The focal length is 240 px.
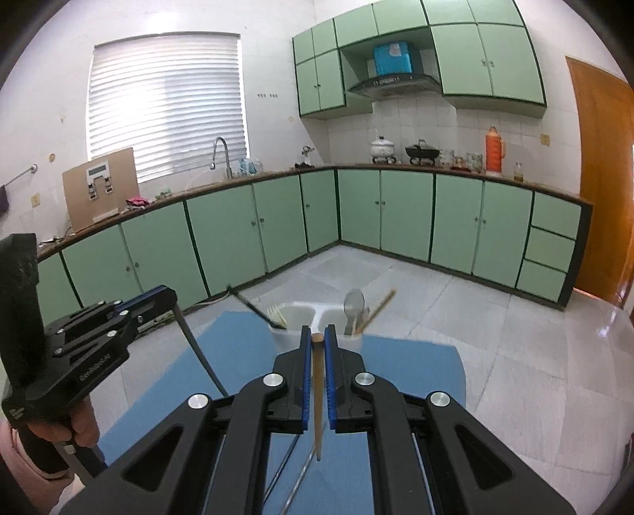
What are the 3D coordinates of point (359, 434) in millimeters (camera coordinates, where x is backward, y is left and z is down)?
(-299, -63, 246)

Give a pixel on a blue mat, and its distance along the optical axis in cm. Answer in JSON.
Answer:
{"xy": [396, 369], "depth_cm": 41.0}

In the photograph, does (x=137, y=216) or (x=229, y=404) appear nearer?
(x=229, y=404)

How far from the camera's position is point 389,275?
1.74 meters

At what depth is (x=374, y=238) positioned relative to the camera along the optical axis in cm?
208.4

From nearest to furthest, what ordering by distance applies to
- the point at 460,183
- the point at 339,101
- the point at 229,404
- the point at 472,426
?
1. the point at 472,426
2. the point at 229,404
3. the point at 460,183
4. the point at 339,101

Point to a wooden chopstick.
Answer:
(318, 396)

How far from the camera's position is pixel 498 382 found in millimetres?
775

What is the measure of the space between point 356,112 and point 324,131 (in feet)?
1.69

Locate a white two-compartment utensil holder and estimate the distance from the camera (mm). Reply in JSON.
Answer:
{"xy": [301, 317], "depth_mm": 402}

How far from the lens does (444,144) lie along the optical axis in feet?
5.69

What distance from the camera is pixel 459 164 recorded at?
1430 mm

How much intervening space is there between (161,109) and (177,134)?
27.8 centimetres

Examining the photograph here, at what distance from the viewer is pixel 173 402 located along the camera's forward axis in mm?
352

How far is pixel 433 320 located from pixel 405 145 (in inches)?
65.71

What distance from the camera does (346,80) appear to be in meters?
1.71

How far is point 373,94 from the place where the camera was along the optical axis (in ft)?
5.86

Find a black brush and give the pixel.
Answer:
(254, 307)

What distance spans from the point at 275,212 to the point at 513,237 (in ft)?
5.52

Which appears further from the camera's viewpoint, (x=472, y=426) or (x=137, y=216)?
(x=137, y=216)

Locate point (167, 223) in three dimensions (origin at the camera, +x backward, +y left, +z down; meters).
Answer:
(-1.221, 0.884, -0.271)

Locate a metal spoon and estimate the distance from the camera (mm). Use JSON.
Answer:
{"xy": [354, 305], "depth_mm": 379}
